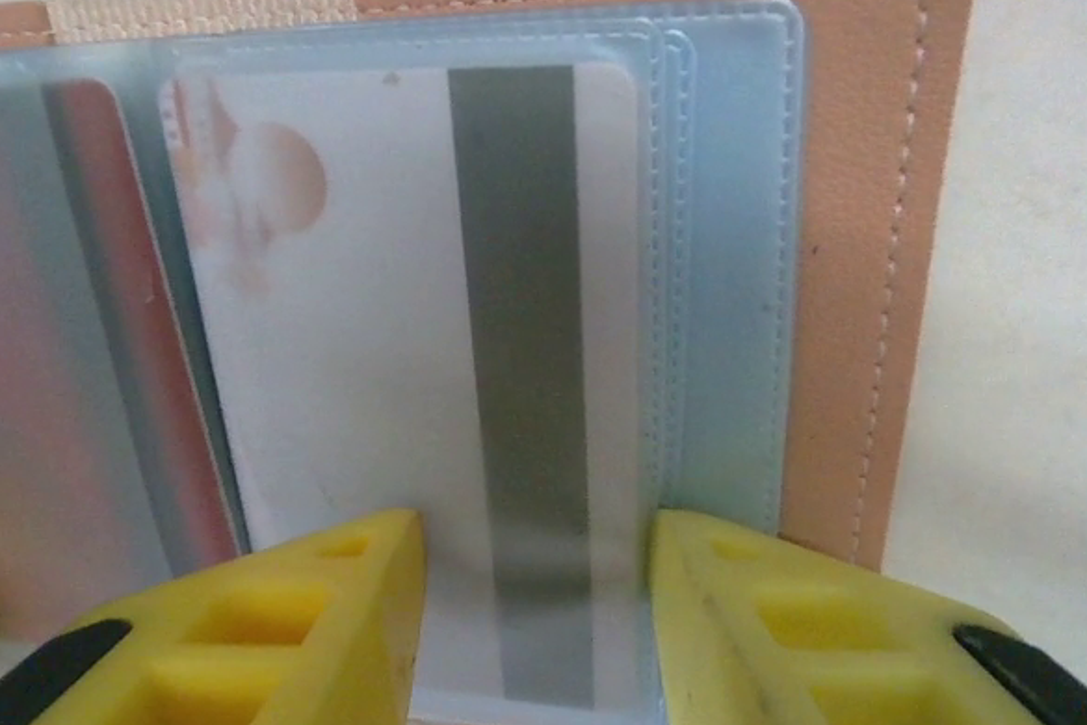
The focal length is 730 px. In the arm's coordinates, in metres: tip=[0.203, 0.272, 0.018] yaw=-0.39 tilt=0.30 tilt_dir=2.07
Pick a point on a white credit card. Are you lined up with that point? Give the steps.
White credit card: at (365, 396)
Going straight down, the gripper lands at: (541, 537)
Error right in the picture ≈ -0.022 m
Error up in the picture ≈ 0.018 m
Picture right, in the arm's axes = (cos(yaw), sin(yaw)) = (cos(-0.39), sin(-0.39)) = (0.925, -0.380)
Picture up, in the arm's axes = (-sin(yaw), cos(yaw)) = (0.380, 0.925)
Move = error right × picture right + error up × picture up = -0.022 × (0.925, -0.380) + 0.018 × (0.380, 0.925) = (-0.014, 0.025) m
Target = tip + move = (0.203, 0.272) + (-0.014, 0.025) = (0.189, 0.297) m
Distance to move = √((-0.014)² + 0.025²) = 0.029 m
Lined up (within 0.02 m)? 0.029 ≥ 0.02, so no
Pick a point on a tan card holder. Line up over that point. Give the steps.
Tan card holder: at (866, 210)
Going straight down, the gripper lands at: (541, 537)
Error right in the picture ≈ 0.035 m
Error up in the picture ≈ 0.045 m
Picture right, in the arm's axes = (cos(yaw), sin(yaw)) = (cos(-0.39), sin(-0.39)) = (0.925, -0.380)
Picture up, in the arm's axes = (-sin(yaw), cos(yaw)) = (0.380, 0.925)
Move = error right × picture right + error up × picture up = 0.035 × (0.925, -0.380) + 0.045 × (0.380, 0.925) = (0.049, 0.028) m
Target = tip + move = (0.203, 0.272) + (0.049, 0.028) = (0.252, 0.300) m
Distance to move = √(0.049² + 0.028²) = 0.056 m
Lined up already (within 0.02 m)? 0.056 ≥ 0.02, so no
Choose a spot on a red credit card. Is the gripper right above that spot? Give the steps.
Red credit card: at (114, 322)
Going straight down, the gripper lands at: (541, 537)
Error right in the picture ≈ -0.061 m
Error up in the picture ≈ 0.025 m
Picture right, in the arm's axes = (cos(yaw), sin(yaw)) = (cos(-0.39), sin(-0.39)) = (0.925, -0.380)
Picture up, in the arm's axes = (-sin(yaw), cos(yaw)) = (0.380, 0.925)
Move = error right × picture right + error up × picture up = -0.061 × (0.925, -0.380) + 0.025 × (0.380, 0.925) = (-0.047, 0.046) m
Target = tip + move = (0.203, 0.272) + (-0.047, 0.046) = (0.156, 0.318) m
Distance to move = √((-0.047)² + 0.046²) = 0.066 m
Lined up (within 0.02 m)? 0.066 ≥ 0.02, so no
